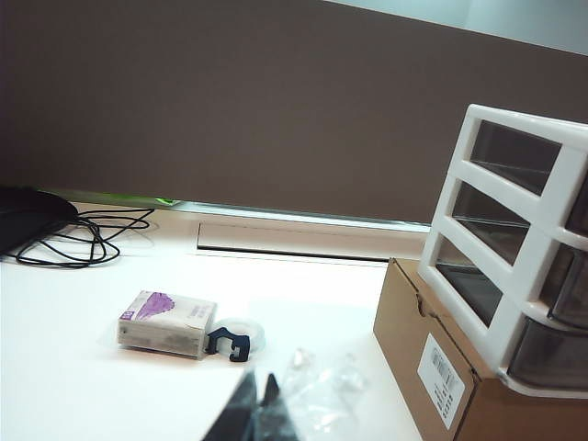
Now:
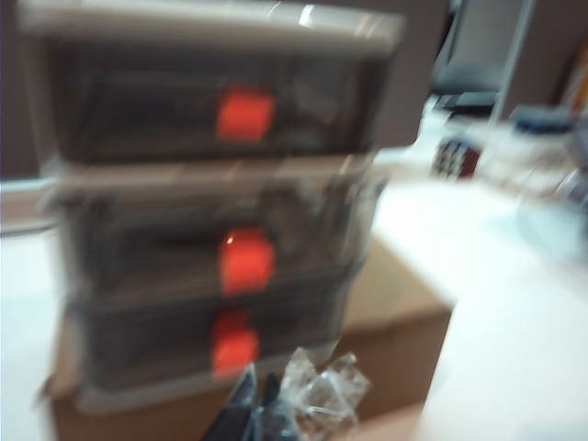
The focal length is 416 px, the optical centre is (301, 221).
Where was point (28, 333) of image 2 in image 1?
[330, 325]
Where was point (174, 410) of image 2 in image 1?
[545, 406]
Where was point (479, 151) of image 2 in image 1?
out of view
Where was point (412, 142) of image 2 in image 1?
out of view
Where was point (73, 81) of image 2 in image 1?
out of view
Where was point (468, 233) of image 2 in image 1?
out of view
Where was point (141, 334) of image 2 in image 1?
[573, 342]
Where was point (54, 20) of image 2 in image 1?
out of view
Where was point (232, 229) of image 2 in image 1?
out of view
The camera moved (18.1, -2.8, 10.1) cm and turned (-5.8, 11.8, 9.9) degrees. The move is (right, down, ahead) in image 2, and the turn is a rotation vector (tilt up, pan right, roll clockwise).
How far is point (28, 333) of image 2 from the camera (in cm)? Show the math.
In image 1: (330, 325)
Lens distortion: small
Without the rotation = (330, 325) rotated by (5.8, -11.8, -9.9) degrees = (258, 282)
Parallax in x = 258 - 28 = 230 px
Pixels from centre = 258 - 301 = -43 px
Depth = (focal length × move right - pixels from centre × move ahead) / parallax = (416 × 18.1 - (-43) × 10.1) / 230 = (7529.6 - (-434.3)) / 230 = 7963.9 / 230 = 34.6 cm
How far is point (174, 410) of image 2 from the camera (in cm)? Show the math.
In image 1: (545, 406)
Lens distortion: small
Without the rotation = (545, 406) rotated by (5.8, -11.8, -9.9) degrees = (456, 311)
Parallax in x = 456 - 174 = 282 px
Pixels from centre = 456 - 301 = 155 px
Depth = (focal length × move right - pixels from centre × move ahead) / parallax = (416 × 18.1 - 155 × 10.1) / 282 = (7529.6 - 1565.5) / 282 = 5964.1 / 282 = 21.1 cm
